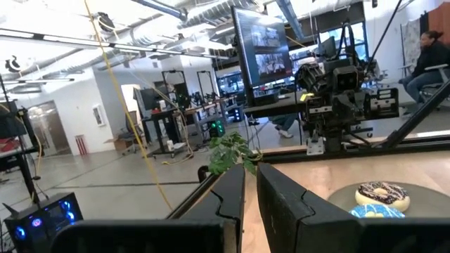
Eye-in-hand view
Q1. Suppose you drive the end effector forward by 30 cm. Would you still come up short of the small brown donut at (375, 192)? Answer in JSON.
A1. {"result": false}

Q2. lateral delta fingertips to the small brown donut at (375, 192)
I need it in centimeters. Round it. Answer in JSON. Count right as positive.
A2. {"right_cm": 27}

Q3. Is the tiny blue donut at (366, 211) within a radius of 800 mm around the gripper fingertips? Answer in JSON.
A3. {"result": true}

